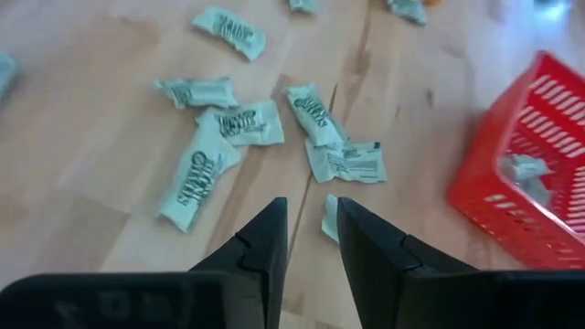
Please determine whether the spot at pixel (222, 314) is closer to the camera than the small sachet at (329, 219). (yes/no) yes
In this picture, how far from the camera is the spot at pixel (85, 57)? about 190 millimeters
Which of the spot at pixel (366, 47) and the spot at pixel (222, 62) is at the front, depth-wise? the spot at pixel (222, 62)
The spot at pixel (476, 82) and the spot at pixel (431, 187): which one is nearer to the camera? the spot at pixel (431, 187)
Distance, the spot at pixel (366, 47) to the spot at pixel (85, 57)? about 217 millimeters
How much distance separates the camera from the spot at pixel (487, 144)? about 199 millimeters
